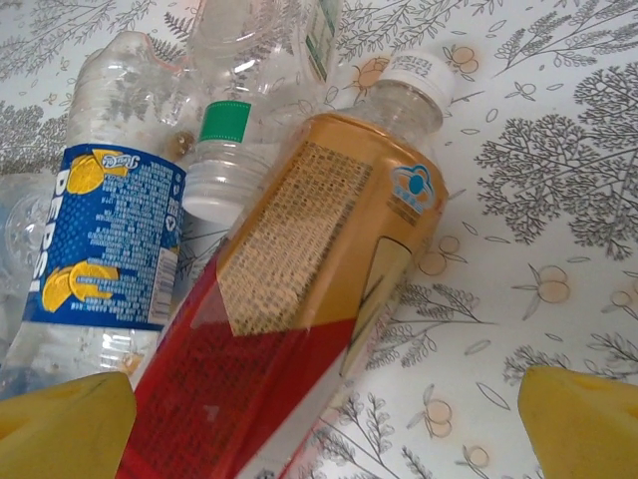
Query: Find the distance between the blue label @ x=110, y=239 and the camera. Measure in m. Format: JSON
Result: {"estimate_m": 0.16}
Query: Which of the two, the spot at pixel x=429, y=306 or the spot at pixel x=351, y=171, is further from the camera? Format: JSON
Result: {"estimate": "spot at pixel x=429, y=306"}
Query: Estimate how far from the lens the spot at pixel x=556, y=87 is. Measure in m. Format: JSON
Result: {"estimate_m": 0.17}
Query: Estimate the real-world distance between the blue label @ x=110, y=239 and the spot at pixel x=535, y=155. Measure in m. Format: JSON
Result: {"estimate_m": 0.18}
